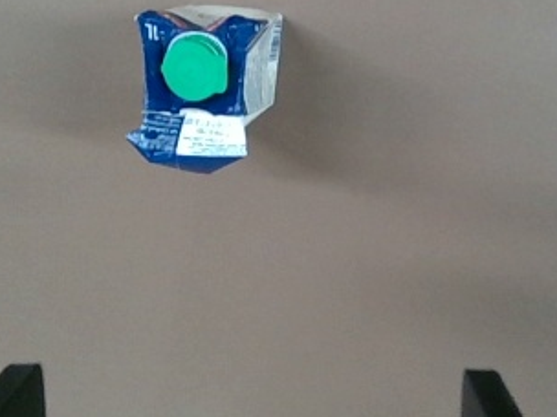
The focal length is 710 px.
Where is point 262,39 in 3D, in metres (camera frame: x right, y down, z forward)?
(-0.009, -0.102, 0.420)

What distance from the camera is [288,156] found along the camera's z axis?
0.56m

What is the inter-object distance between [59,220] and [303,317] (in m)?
0.21

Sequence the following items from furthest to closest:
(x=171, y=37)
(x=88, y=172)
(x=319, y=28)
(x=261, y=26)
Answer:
(x=88, y=172)
(x=319, y=28)
(x=261, y=26)
(x=171, y=37)

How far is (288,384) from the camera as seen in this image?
24.18 inches

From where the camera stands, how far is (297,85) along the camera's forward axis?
538 mm

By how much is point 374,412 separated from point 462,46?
0.31 m

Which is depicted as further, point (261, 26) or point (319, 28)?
point (319, 28)

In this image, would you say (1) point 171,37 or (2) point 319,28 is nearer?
(1) point 171,37

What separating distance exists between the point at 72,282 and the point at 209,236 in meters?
0.12

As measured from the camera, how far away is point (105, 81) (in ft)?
1.80

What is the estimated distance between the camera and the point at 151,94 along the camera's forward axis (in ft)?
1.15

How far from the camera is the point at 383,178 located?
55.6 cm

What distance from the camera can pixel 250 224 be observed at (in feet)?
1.88

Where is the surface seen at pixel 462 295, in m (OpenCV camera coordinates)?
(0.149, 0.070, 0.580)

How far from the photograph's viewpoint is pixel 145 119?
0.35m

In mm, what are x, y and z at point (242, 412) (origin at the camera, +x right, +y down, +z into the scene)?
(-30, 171, 625)

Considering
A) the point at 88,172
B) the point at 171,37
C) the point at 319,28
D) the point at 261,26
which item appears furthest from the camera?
the point at 88,172

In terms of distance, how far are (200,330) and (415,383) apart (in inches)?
7.24

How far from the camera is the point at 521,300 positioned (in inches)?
22.76

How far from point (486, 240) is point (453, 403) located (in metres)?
0.14

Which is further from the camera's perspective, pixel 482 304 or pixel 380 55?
pixel 482 304

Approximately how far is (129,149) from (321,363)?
0.24 metres
